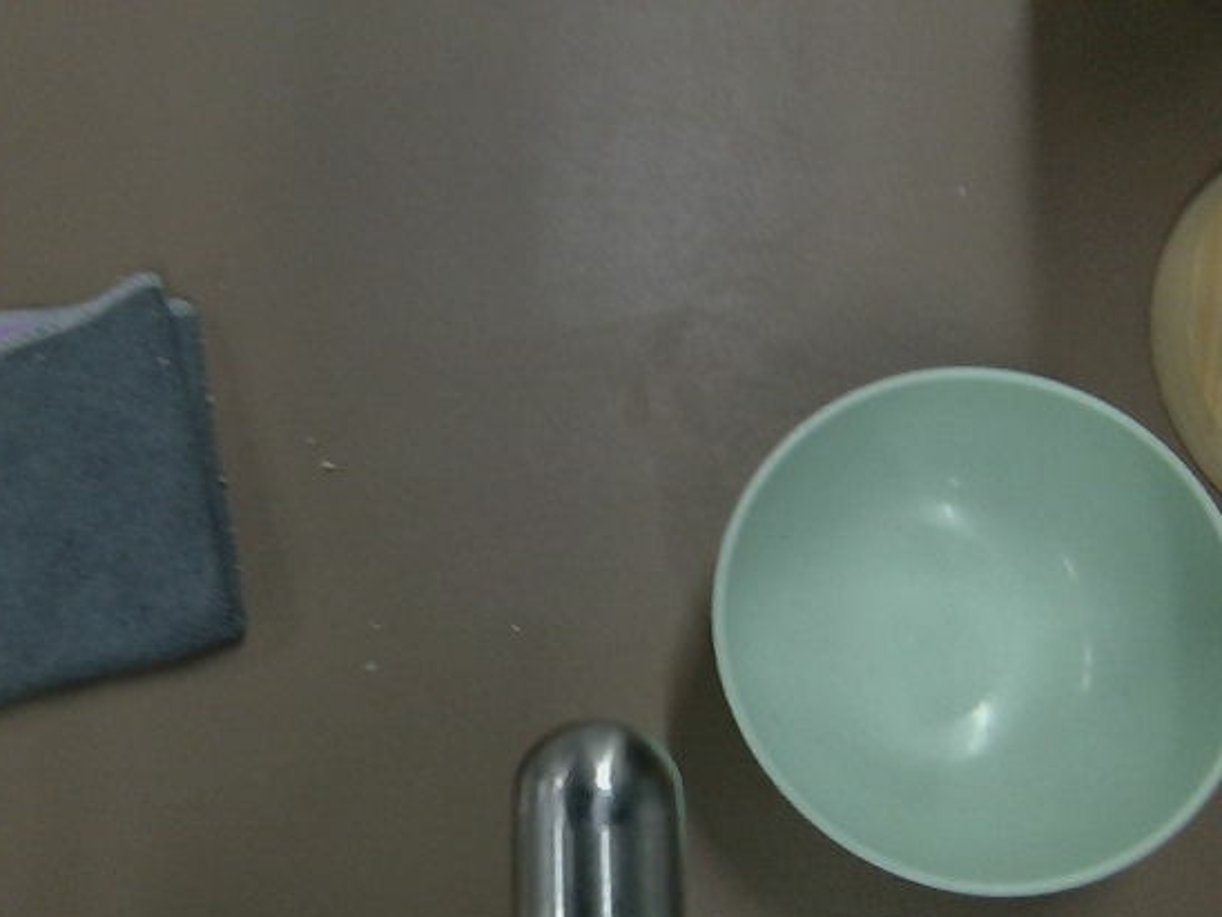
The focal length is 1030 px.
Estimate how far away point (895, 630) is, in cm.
30.7
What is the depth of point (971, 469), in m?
0.299
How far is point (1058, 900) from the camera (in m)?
0.298
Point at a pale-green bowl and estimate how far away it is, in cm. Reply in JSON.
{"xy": [966, 596], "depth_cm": 30.9}
